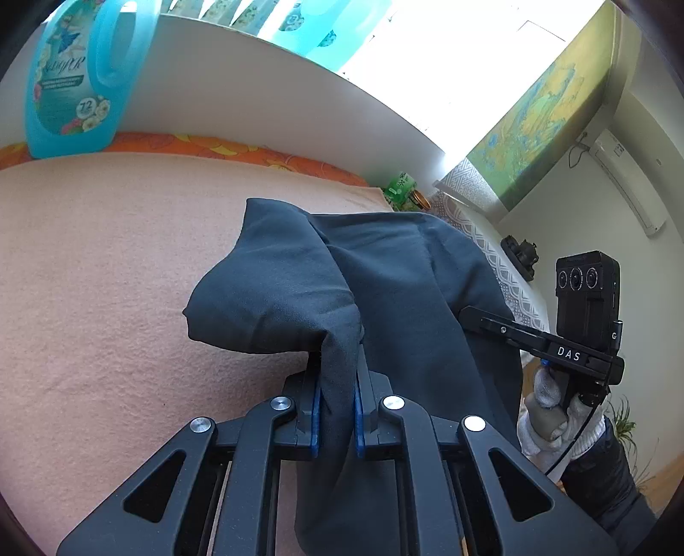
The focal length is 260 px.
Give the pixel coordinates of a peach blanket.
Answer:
(106, 256)

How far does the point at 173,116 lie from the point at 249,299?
0.36 metres

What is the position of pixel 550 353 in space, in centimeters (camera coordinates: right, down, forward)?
(14.8, 4.7, 13.4)

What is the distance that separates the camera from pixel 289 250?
131 millimetres

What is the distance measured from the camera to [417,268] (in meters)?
0.19

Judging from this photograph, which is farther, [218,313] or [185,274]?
[185,274]

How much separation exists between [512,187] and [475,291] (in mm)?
1539

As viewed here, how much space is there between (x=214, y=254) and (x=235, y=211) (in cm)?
7.3

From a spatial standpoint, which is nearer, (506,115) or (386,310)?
(386,310)

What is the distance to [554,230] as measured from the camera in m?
1.42

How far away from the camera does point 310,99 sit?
14.56 inches

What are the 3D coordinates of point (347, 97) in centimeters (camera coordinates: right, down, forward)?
(1.9, -34.8, 39.7)

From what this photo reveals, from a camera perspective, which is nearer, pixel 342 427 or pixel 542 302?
pixel 342 427

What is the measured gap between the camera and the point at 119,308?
0.13m

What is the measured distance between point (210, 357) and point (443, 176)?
0.88m

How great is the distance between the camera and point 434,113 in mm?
561

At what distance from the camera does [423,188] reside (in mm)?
820

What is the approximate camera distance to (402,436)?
0.213 feet
